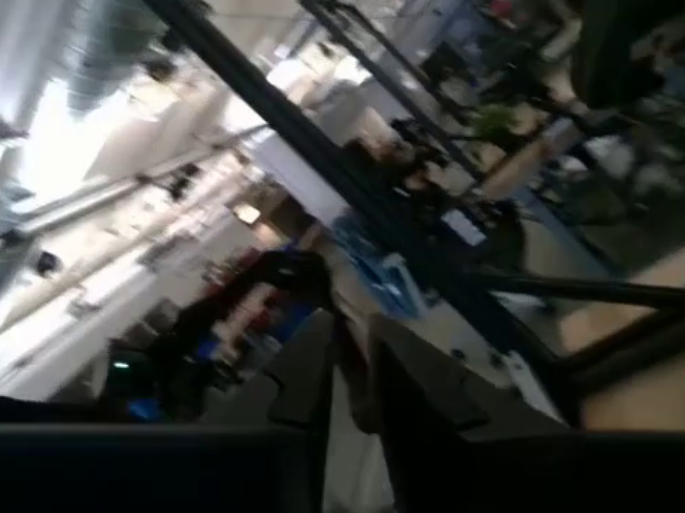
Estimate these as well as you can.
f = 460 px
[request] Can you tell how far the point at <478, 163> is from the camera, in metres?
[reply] approximately 1.990 m
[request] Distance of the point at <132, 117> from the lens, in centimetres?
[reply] approximately 334.4 cm
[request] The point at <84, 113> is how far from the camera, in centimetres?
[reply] approximately 273.6 cm
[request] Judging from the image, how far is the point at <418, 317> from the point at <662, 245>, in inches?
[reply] approximately 43.4 in
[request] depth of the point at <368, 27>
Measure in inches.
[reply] approximately 109.1 in
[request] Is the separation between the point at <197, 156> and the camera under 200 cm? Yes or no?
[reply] no
